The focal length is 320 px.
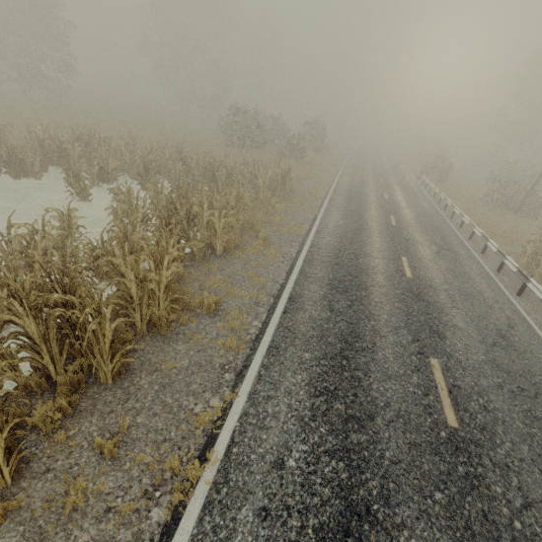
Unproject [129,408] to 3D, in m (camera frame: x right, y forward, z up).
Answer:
(-2.23, 5.08, -2.18)

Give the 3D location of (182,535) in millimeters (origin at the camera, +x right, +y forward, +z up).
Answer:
(-1002, 3596, -3010)

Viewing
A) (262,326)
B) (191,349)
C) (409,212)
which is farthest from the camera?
(409,212)

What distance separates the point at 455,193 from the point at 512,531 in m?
26.9

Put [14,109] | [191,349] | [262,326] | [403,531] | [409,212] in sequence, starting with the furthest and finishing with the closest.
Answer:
1. [14,109]
2. [409,212]
3. [262,326]
4. [191,349]
5. [403,531]

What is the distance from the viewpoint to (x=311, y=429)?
16.2ft

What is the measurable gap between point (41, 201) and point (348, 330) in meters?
13.4

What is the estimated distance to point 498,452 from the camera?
4.97 m

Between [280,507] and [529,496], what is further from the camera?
[529,496]

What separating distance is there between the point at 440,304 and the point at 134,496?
338 inches

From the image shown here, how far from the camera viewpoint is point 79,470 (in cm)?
419

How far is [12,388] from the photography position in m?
5.35

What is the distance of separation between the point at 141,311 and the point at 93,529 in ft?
11.5

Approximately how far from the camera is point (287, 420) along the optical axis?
5.04m

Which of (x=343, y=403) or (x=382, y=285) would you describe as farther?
(x=382, y=285)

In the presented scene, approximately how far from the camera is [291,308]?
790 cm

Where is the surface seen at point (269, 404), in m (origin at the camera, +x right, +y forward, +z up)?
(-0.02, 5.28, -2.24)

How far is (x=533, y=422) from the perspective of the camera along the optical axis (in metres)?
5.67
